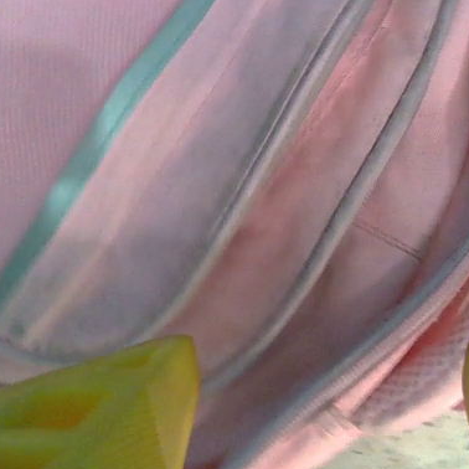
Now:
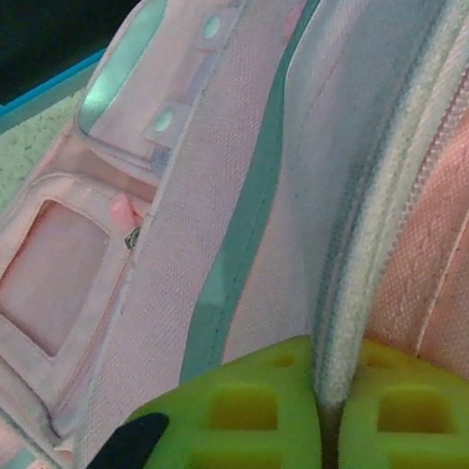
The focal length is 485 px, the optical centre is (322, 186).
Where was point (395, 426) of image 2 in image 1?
on the gripper
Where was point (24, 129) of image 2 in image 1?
out of view
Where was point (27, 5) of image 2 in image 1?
out of view
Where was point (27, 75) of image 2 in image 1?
out of view
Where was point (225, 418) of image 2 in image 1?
on the gripper
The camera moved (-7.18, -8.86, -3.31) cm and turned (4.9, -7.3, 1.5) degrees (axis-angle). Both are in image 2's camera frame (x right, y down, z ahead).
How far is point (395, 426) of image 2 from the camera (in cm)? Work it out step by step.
Match in image 1: it moves with the camera, so can't triangulate
Depth ≈ 7.0 cm
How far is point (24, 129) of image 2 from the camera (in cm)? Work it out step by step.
Match in image 1: out of view, so can't triangulate
Depth ≈ 39.2 cm
